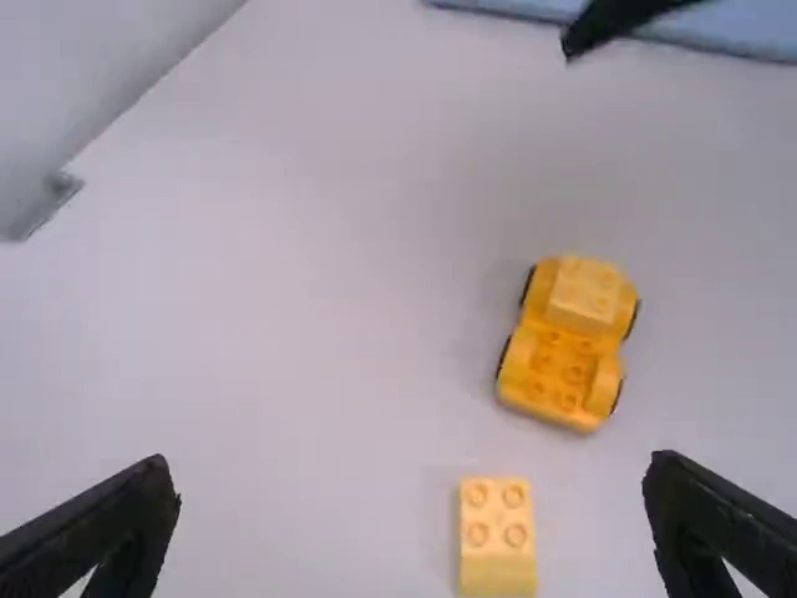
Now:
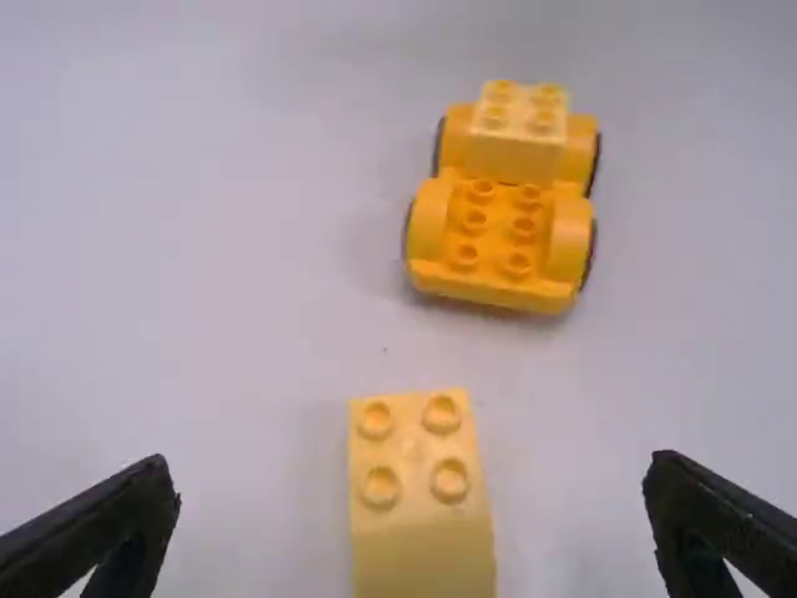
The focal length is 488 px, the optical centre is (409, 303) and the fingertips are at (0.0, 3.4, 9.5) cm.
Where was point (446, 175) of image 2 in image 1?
[530, 320]
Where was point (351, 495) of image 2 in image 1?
[461, 535]
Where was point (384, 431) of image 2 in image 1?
[482, 502]
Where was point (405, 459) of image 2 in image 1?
[492, 520]
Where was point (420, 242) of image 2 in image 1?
[509, 377]
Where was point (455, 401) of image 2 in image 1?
[523, 490]
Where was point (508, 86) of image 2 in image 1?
[580, 269]
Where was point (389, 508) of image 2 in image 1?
[481, 545]
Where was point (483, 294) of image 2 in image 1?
[545, 416]
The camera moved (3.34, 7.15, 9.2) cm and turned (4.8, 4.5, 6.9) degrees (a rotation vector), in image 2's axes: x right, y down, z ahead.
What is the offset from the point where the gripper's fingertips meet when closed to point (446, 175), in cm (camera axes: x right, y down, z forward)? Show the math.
In image 1: (530, 320)
Lens distortion: small
Corrected for the turn = (530, 320) rotated by (-4.8, -4.5, -6.9) degrees = (494, 348)
Shift in y = 348 - 175 = 173 px
Pixels from centre = 348 - 303 = 45 px
Depth = (focal length * move down - pixels from centre * move ahead) / shift = (488 * 7.15 - 45 * 9.2) / 173 = (3489.2 - 414) / 173 = 3075.2 / 173 = 17.8 cm
Right of the camera = (x - centre x) * depth / focal length = (446 - 409) * 17.8 / 488 = 1.3 cm
Down from the camera = (y - centre y) * depth / focal length = (175 - 303) * 17.8 / 488 = -4.7 cm
Offset = (right, down, depth) - fingertips = (1.3, -4.7, 17.8) - (0.0, 3.4, 9.5) = (1.3, -8.1, 8.3) cm
Between the fingers? no
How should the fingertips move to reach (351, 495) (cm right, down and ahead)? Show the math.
In image 1: (461, 535)
Lens distortion: small
Corrected for the turn = (461, 535) rotated by (-4.8, -4.5, -6.9) degrees = (455, 579)
Shift in x = 455 - 351 = 104 px
Pixels from centre = 455 - 409 = 46 px
Depth = (focal length * move right - pixels from centre * move ahead) / shift = (488 * 3.34 - 46 * 9.2) / 104 = (1629.92 - 423.2) / 104 = 1206.72 / 104 = 11.6 cm
Right of the camera = (x - centre x) * depth / focal length = (351 - 409) * 11.6 / 488 = -1.4 cm
Down from the camera = (y - centre y) * depth / focal length = (495 - 303) * 11.6 / 488 = 4.6 cm
Offset = (right, down, depth) - fingertips = (-1.4, 4.6, 11.6) - (0.0, 3.4, 9.5) = (-1.4, 1.2, 2.1) cm
Between the fingers? no
